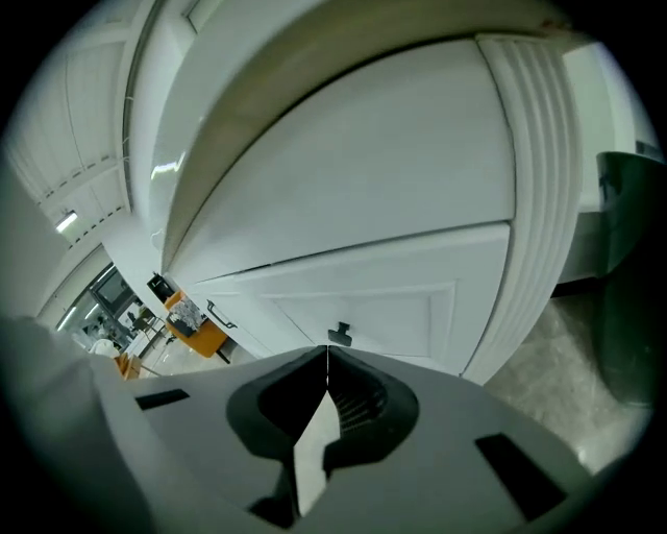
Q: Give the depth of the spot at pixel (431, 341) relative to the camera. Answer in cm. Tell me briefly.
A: Roughly 13.1 centimeters.
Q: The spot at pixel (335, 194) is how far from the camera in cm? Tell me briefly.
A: Its depth is about 7.9 centimeters.
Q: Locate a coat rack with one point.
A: I don't see any coat rack in this image.
